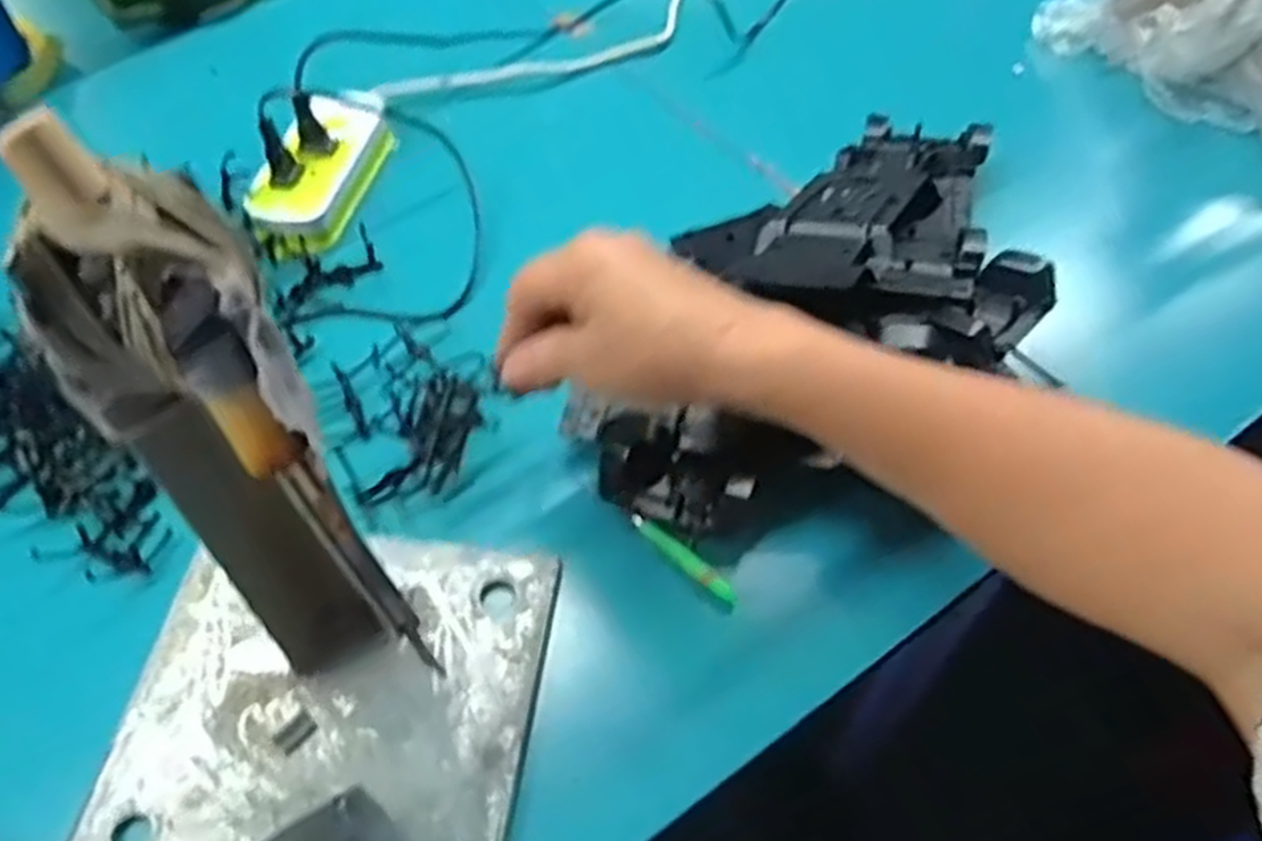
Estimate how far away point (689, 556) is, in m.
0.473
